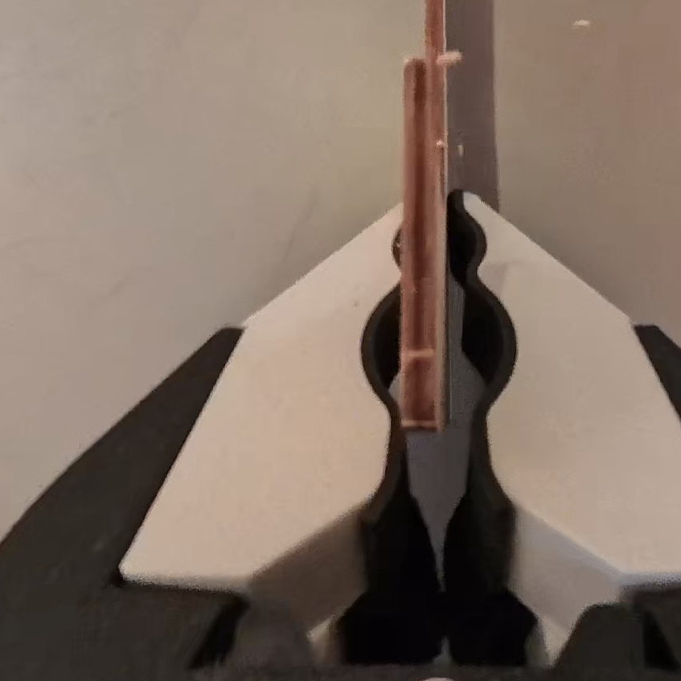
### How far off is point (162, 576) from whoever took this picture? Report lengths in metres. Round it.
Estimated at 0.07 meters.

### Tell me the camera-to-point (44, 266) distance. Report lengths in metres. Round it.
Roughly 0.19 meters from the viewpoint.

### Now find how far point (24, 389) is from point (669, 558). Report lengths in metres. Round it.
Just about 0.17 meters.

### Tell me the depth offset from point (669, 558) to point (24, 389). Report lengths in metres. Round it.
The gap is 0.13 meters.

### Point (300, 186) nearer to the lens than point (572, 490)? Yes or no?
no

